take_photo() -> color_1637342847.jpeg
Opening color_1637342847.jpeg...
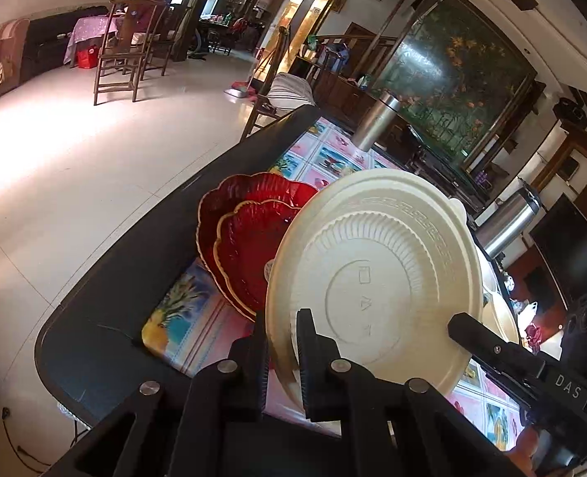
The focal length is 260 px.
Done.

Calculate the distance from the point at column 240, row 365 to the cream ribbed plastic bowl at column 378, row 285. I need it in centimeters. 11.9 centimetres
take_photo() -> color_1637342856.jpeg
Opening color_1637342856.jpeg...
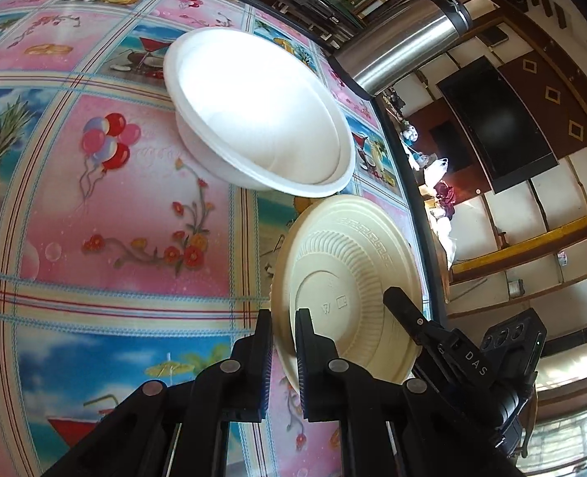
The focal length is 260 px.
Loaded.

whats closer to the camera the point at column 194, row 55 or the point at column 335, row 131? the point at column 194, row 55
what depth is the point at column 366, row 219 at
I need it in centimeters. 17.9 centimetres
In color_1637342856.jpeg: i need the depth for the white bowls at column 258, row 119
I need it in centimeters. 20.4 centimetres
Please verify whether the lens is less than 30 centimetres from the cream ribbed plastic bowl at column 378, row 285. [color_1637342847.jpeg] yes
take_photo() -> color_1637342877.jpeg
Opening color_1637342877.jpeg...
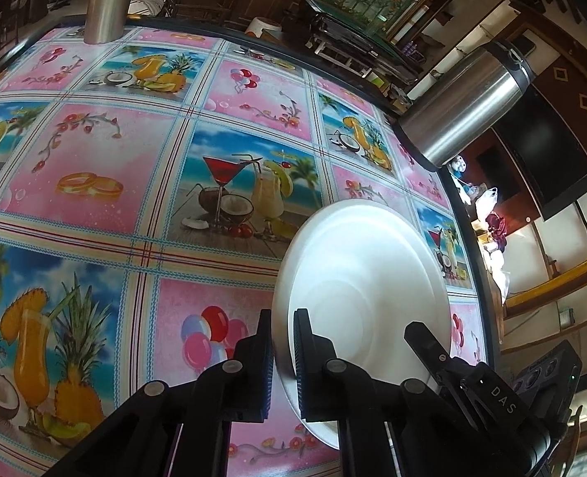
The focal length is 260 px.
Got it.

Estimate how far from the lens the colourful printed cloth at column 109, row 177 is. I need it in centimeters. 14.1 centimetres
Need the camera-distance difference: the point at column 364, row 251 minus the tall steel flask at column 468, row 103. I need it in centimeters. -12.3 centimetres
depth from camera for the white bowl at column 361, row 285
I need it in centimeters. 18.7 centimetres
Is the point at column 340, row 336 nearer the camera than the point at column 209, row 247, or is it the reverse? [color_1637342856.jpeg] the point at column 209, row 247
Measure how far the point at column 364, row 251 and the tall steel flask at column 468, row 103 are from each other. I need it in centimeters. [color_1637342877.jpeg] 36.0 centimetres
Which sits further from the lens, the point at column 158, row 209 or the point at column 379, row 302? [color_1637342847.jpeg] the point at column 158, row 209
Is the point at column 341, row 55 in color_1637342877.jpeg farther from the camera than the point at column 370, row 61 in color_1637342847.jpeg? no
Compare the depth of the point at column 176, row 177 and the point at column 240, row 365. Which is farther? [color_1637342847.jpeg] the point at column 176, row 177
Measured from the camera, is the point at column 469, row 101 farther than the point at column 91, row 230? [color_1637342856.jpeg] yes
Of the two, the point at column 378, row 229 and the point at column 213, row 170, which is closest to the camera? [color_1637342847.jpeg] the point at column 378, row 229
